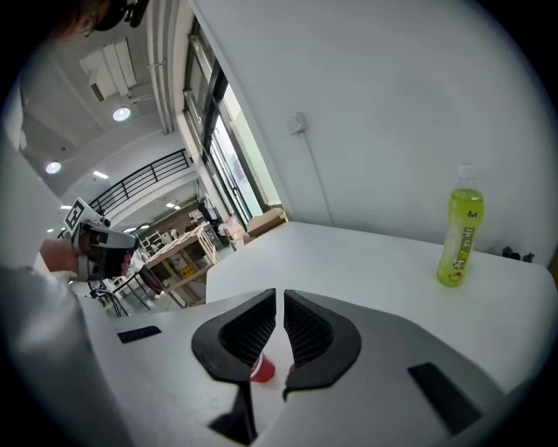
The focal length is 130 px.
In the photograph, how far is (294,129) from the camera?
548 mm

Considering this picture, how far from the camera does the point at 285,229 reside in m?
0.80

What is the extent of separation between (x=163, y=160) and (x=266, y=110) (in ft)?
17.41

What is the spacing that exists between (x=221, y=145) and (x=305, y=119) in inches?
87.83

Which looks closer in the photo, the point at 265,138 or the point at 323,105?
the point at 323,105

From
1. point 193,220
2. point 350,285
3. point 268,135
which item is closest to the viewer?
point 350,285

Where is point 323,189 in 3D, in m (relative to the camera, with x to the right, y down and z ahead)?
(0.223, -0.174, 0.623)

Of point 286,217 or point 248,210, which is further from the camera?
point 248,210

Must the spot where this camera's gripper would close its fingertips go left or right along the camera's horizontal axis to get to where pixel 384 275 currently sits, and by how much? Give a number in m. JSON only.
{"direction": "right", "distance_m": 0.255}

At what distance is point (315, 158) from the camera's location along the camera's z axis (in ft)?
1.87

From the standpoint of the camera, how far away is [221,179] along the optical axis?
3011mm

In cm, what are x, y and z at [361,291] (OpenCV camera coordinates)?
(18.5, 15.1, 24.8)

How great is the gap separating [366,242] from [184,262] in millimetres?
1322

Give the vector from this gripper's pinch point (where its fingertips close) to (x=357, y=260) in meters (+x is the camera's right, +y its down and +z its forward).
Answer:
(0.232, 0.052, 0.229)

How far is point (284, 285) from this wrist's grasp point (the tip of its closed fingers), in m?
0.30

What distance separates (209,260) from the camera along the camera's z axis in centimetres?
113.3

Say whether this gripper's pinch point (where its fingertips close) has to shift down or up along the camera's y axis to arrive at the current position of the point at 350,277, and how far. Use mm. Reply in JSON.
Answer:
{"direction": "down", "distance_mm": 83}

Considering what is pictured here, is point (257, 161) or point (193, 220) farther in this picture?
point (193, 220)

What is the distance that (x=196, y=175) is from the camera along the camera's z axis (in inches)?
166.09

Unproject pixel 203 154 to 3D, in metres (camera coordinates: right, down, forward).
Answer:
(-2.146, -1.984, 3.169)

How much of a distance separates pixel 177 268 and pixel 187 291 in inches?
9.46

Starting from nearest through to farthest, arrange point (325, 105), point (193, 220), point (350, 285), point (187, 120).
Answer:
point (350, 285) < point (325, 105) < point (187, 120) < point (193, 220)

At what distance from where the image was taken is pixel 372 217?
0.48 metres

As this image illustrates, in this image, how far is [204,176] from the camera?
3.63 m

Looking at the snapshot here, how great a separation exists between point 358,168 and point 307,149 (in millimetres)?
264

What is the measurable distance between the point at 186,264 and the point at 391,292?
136.0cm

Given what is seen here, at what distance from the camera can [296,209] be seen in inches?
34.30
